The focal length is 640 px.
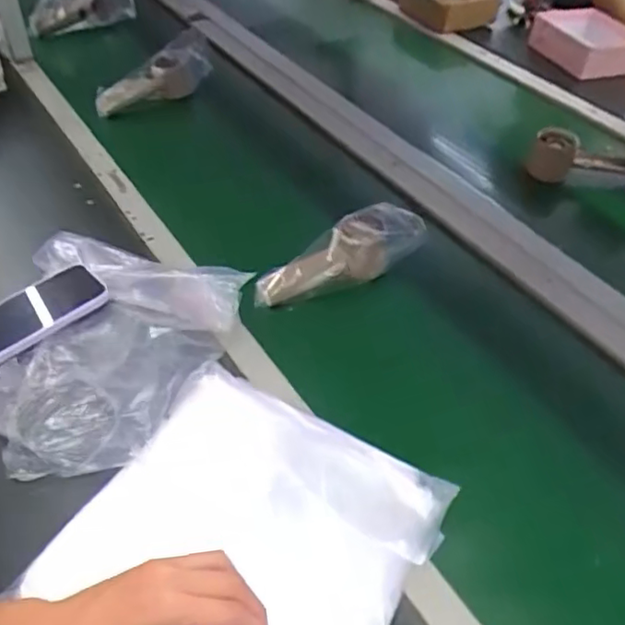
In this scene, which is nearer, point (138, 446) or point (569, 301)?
point (138, 446)

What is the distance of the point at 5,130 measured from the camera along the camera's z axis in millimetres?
889

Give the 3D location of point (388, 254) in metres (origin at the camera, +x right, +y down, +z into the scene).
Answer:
(0.085, -0.064, 0.710)

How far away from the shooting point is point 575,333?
72.6 cm

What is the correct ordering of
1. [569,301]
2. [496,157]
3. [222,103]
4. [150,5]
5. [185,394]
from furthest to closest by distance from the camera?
[496,157], [150,5], [222,103], [569,301], [185,394]

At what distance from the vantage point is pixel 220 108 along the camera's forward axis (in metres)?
0.95

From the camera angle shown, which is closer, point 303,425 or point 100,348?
point 303,425

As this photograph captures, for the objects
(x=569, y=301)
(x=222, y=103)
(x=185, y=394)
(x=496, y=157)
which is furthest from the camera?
(x=496, y=157)

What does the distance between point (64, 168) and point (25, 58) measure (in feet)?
0.91

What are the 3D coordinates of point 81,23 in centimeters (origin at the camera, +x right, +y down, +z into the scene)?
(-38.6, -48.4, 106.6)

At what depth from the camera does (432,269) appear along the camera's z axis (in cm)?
71.8

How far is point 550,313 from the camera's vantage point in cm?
74.2

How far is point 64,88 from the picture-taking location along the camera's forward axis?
0.96 meters

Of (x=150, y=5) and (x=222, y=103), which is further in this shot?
(x=150, y=5)

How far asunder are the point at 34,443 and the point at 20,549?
0.09m

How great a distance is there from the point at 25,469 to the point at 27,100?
617 millimetres

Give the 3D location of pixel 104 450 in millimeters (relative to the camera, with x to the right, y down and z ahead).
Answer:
(-178, 118, 546)

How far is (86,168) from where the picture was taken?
83.8 centimetres

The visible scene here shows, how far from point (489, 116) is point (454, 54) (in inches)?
8.12

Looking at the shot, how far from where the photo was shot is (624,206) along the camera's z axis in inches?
38.54

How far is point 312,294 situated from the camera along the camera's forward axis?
27.56 inches

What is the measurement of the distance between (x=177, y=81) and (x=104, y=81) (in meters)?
0.12

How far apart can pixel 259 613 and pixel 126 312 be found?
36.8 centimetres
